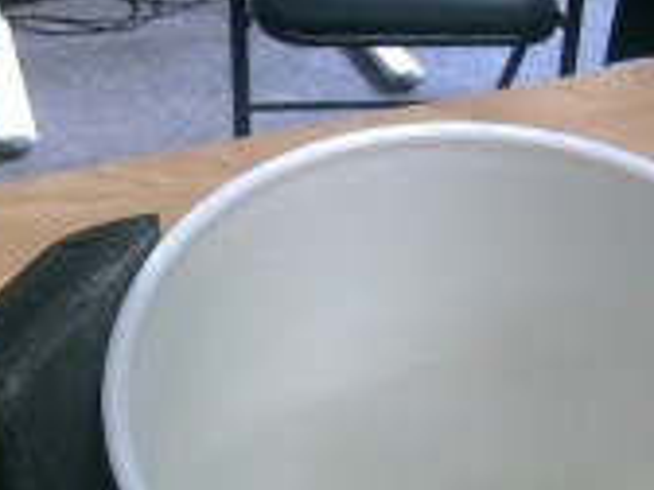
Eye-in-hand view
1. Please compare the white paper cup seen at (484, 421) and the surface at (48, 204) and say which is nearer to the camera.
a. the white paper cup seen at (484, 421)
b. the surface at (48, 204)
a.
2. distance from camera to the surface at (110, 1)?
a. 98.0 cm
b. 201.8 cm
b.
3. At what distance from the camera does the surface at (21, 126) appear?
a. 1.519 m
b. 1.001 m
a.
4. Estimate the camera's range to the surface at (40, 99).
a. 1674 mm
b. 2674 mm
a.
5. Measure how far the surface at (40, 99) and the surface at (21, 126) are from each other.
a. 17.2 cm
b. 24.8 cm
a.
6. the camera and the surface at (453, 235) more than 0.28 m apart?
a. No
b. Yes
a.
